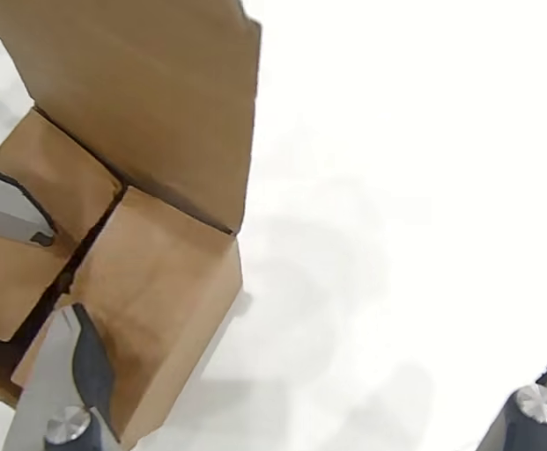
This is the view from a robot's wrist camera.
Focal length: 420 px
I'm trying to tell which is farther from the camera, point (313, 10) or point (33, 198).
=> Point (313, 10).
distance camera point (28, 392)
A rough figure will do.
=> 90 mm.
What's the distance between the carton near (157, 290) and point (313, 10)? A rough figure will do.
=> 213 mm.
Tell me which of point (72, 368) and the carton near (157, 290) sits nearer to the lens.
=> Point (72, 368).
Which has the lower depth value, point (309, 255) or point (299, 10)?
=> Point (309, 255).
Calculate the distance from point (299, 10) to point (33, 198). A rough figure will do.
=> 199 mm.
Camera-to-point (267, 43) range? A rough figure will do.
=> 261 mm.
